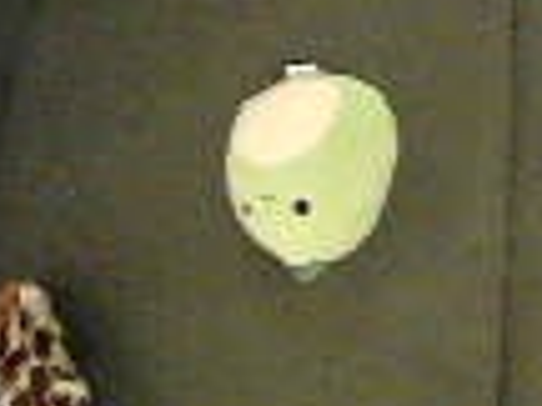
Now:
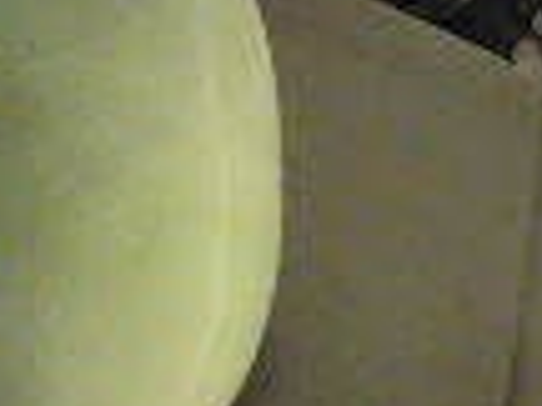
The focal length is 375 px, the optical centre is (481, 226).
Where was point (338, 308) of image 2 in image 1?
[225, 279]
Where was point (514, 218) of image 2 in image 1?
[482, 128]
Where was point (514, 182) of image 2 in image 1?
[477, 80]
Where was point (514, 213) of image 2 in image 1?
[481, 121]
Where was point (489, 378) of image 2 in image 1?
[469, 359]
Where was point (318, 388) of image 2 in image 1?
[215, 397]
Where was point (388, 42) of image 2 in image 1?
out of view
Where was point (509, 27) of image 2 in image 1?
out of view
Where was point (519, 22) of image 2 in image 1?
out of view
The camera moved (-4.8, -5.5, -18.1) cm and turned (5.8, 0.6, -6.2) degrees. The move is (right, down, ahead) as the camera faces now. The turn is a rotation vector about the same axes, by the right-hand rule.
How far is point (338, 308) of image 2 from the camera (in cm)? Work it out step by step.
Same point in image 1: (225, 279)
Lens distortion: too large to triangulate
Estimated depth ≈ 45.9 cm
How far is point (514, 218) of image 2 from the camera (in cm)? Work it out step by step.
Same point in image 1: (482, 128)
Lens distortion: small
Without the rotation = (482, 128) rotated by (-5.8, -0.6, 6.2) degrees = (486, 168)
Parallax in y = 168 − 218 = -50 px
Pixels from centre = 168 − 226 = -58 px
Depth = (focal length × move down − pixels from centre × move ahead) ÷ parallax = (375 × (-5.5) − (-58) × (-18.1)) ÷ (-50) = (-2062.5 − 1049.8) ÷ (-50) = -3112.3 ÷ (-50) = 62.2 cm
